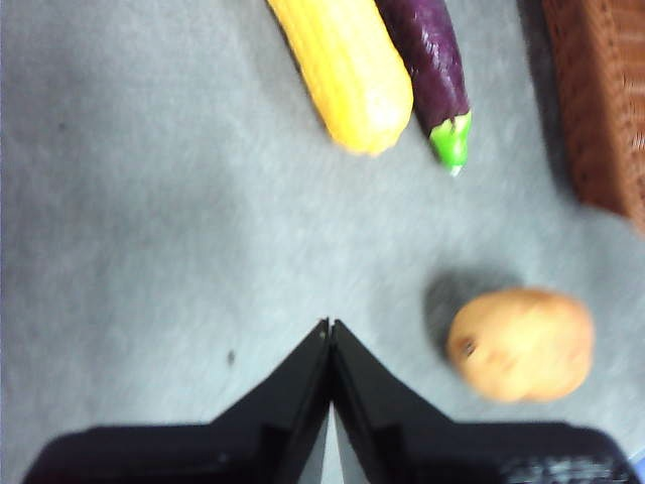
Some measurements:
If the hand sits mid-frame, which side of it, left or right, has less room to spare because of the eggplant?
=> Right.
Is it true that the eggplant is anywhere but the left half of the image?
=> Yes.
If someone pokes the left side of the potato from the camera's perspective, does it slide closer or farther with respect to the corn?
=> Farther.
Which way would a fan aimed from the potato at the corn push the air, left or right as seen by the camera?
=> Left.
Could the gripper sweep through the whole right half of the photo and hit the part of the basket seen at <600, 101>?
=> Yes.
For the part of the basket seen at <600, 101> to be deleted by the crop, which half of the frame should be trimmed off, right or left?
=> Right.
